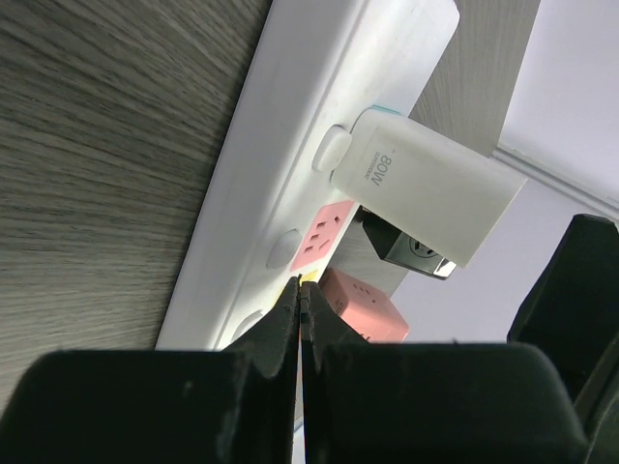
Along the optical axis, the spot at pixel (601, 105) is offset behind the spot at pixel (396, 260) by 8 in.
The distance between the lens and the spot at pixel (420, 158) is 5 in.
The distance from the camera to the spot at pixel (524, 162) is 32 in.
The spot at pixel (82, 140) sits 4 in from the camera.
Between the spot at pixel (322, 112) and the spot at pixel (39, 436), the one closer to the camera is the spot at pixel (39, 436).
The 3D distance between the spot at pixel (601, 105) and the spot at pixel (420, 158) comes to 20 in.
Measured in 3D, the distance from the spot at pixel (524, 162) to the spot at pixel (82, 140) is 35 in.
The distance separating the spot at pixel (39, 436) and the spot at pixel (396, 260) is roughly 10 in.
